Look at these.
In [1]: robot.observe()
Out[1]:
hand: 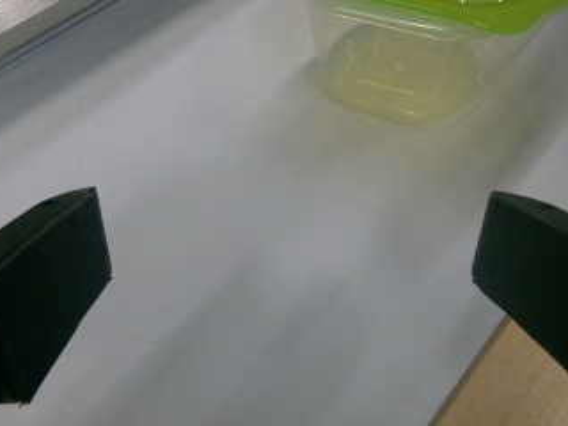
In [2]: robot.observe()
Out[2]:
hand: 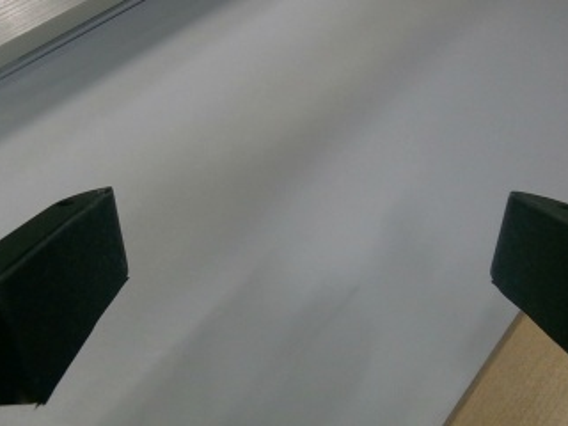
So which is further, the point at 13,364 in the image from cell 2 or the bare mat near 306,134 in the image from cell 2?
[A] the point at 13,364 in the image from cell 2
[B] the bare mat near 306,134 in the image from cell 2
B

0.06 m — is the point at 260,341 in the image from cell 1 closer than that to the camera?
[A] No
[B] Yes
A

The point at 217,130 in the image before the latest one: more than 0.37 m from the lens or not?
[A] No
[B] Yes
A

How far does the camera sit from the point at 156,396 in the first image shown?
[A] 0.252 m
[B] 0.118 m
B

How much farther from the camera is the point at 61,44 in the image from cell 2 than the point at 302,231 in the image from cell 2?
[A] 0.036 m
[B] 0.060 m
B

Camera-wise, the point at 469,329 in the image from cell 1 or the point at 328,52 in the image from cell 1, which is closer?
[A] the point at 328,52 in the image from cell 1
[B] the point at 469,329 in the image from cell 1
B

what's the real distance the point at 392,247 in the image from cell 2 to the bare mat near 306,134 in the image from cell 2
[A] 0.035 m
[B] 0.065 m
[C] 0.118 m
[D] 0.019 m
B

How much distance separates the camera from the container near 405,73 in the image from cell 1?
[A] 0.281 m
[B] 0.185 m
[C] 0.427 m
B

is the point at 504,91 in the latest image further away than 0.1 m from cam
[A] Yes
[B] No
A

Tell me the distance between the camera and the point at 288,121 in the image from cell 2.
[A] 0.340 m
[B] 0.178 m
B

